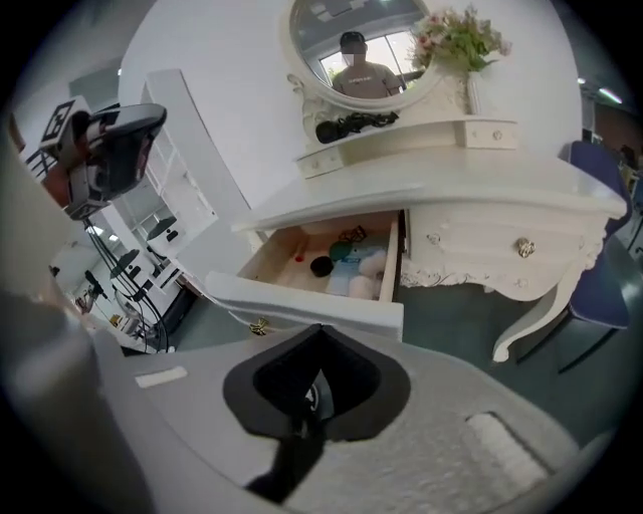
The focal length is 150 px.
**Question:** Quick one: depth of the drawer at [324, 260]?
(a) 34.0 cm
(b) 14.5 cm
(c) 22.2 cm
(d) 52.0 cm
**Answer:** a

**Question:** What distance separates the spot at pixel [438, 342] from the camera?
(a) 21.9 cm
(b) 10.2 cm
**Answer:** a

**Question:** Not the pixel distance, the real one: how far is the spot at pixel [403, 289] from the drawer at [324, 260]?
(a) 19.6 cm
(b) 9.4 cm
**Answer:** a

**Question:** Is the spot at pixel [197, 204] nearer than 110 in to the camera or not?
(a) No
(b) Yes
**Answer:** b

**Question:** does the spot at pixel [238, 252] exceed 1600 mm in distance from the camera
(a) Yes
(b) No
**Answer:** b

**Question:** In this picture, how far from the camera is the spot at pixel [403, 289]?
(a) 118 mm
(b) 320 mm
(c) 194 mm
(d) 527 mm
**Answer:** b

